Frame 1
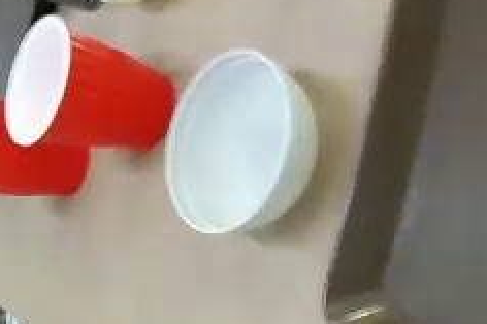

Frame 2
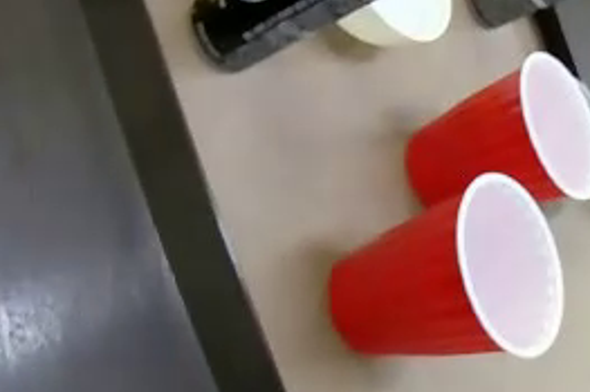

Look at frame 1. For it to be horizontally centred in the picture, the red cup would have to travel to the right.
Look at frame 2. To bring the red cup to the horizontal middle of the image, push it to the left.
